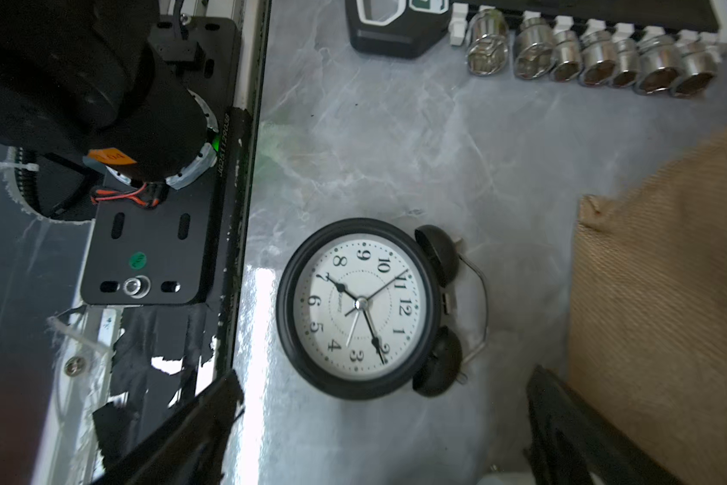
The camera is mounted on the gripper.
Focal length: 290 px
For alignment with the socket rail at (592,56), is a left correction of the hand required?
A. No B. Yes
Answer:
A.
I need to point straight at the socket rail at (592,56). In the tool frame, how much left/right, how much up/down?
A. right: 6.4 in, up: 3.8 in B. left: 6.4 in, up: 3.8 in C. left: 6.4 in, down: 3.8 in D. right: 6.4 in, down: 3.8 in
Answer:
A.
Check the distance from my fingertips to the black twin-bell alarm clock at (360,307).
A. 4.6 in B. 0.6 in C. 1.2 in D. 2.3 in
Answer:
D.
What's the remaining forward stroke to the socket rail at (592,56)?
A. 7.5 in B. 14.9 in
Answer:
A.
